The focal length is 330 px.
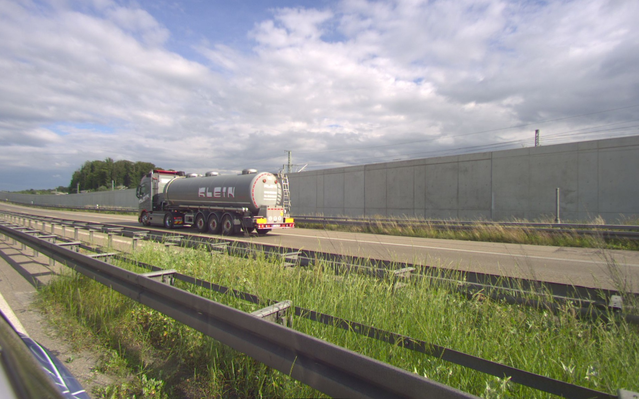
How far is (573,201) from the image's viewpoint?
1919cm

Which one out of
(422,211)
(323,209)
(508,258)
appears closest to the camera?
(508,258)

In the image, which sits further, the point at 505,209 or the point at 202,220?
the point at 505,209

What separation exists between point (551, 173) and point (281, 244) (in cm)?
1712

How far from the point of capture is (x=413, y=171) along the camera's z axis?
84.4 feet

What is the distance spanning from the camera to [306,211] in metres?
14.8

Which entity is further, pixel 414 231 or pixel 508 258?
pixel 414 231

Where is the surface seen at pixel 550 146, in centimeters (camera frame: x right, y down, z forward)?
(1421, -306, 1996)

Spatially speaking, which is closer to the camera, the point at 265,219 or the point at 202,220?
the point at 265,219

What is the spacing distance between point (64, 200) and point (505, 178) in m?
93.1

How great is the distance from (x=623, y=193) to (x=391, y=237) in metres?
12.6

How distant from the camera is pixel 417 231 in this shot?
19.2 m

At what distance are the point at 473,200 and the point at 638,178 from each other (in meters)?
8.20

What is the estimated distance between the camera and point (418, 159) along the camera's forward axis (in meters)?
25.4

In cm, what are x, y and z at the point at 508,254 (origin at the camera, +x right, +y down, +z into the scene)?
(648, 181, 1111)

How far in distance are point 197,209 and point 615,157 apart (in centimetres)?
2367

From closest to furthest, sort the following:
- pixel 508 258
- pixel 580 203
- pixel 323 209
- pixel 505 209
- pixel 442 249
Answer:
pixel 508 258
pixel 442 249
pixel 580 203
pixel 505 209
pixel 323 209

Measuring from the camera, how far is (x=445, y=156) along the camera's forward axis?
24.1 m

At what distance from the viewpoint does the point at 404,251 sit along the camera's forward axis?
11644mm

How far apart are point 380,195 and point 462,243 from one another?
42.3 ft

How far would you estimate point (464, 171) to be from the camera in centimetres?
2322

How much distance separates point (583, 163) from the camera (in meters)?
18.9

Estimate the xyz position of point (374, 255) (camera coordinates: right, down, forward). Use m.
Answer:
(1.86, 1.74, 10.33)
